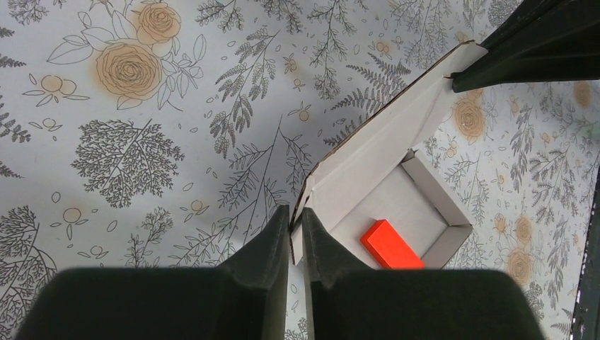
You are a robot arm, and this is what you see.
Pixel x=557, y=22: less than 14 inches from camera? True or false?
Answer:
true
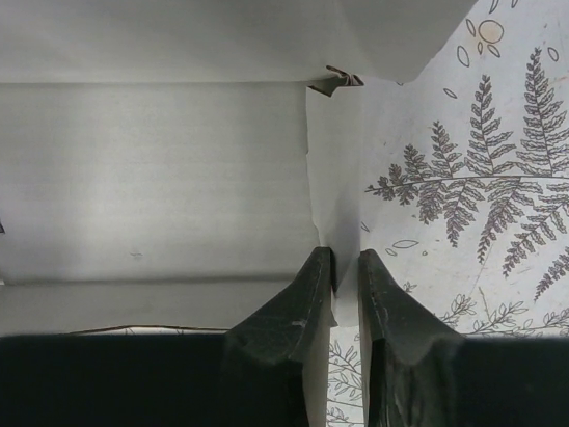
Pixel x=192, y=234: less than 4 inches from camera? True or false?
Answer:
false
